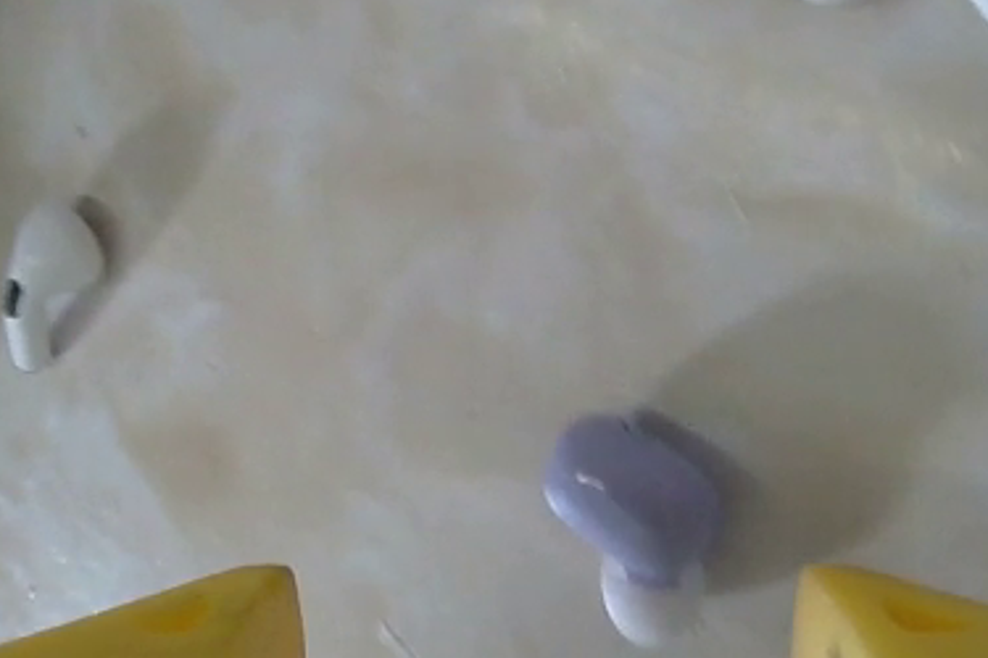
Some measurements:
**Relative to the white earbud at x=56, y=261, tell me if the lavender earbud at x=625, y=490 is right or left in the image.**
Right.

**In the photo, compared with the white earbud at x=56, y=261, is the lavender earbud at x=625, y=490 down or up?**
Down.

